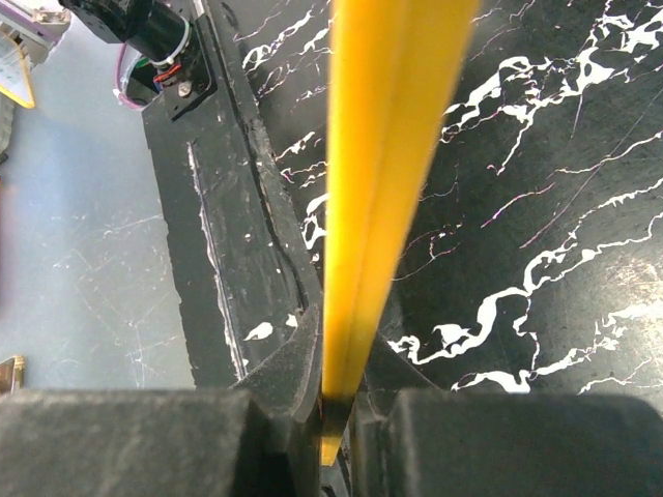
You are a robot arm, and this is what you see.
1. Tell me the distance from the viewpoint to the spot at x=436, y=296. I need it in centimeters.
About 31 cm.
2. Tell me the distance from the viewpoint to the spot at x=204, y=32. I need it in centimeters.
About 53 cm.
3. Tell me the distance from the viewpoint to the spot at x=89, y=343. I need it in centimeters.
About 50 cm.
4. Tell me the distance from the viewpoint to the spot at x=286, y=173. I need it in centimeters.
About 41 cm.
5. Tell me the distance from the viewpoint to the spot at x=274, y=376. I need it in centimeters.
About 9 cm.
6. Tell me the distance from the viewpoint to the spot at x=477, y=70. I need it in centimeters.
About 34 cm.
